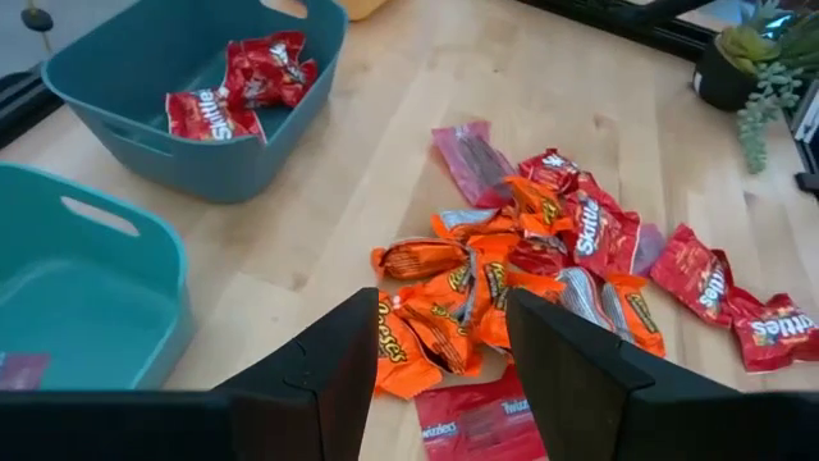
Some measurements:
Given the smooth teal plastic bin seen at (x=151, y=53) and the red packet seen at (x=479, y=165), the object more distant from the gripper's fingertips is the smooth teal plastic bin.
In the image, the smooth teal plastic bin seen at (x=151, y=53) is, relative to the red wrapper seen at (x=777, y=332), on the left.
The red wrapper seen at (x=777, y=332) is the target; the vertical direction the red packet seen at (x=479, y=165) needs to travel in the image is down.
